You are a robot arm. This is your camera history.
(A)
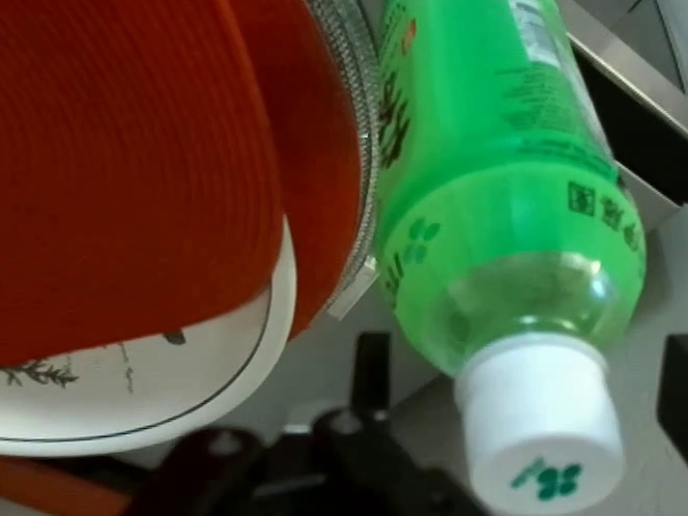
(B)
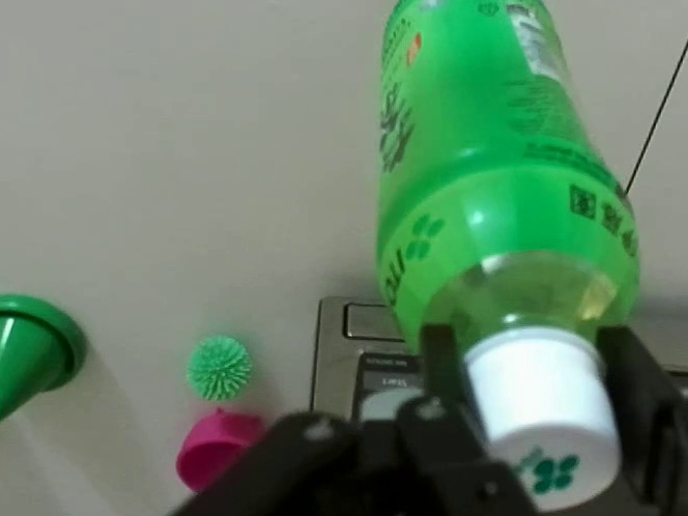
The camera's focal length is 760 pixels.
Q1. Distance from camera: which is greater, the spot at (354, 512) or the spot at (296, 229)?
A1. spot at (296, 229)

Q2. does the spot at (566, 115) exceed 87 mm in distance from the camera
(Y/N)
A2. Y

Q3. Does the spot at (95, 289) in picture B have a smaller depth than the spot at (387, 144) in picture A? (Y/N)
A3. N

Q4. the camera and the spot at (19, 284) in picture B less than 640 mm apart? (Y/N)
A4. Y

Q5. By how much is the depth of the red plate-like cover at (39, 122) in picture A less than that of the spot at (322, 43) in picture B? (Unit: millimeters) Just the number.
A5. 85

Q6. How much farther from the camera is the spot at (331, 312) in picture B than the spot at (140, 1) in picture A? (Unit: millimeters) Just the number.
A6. 172

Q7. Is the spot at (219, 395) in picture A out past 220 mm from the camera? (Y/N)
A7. Y

